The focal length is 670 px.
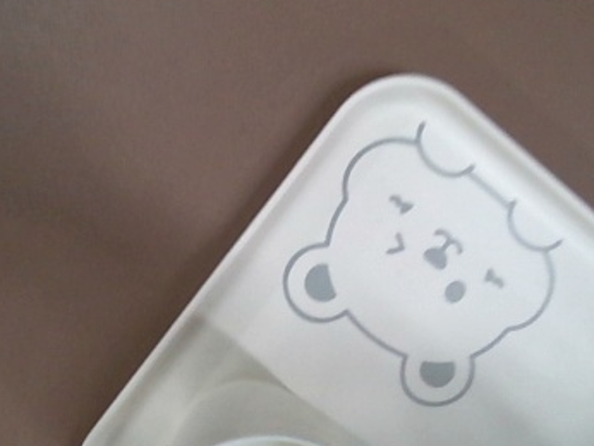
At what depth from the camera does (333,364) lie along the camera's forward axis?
0.269 meters

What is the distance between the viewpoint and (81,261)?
0.254 metres

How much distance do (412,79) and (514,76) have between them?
4.9 cm

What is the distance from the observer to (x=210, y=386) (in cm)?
26.0

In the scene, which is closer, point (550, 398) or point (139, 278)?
point (139, 278)

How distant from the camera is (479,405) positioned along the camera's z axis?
0.280m

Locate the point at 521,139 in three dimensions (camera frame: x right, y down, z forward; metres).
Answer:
(0.091, -0.034, 0.276)

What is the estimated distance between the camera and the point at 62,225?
252 mm

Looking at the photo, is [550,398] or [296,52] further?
[550,398]

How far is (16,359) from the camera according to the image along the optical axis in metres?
0.253

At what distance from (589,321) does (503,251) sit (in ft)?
0.166

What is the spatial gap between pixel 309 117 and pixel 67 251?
0.351 feet

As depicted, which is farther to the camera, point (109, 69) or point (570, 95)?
point (570, 95)

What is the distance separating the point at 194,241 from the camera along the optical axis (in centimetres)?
25.9

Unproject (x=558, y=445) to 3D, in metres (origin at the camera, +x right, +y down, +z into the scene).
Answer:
(0.114, 0.097, 0.287)

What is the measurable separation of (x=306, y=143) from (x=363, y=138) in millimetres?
22

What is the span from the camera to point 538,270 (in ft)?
0.915

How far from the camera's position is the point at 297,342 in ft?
0.871

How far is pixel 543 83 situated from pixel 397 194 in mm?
75

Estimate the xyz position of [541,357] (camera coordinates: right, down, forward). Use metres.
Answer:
(0.103, 0.057, 0.282)

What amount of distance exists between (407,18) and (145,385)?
0.176m
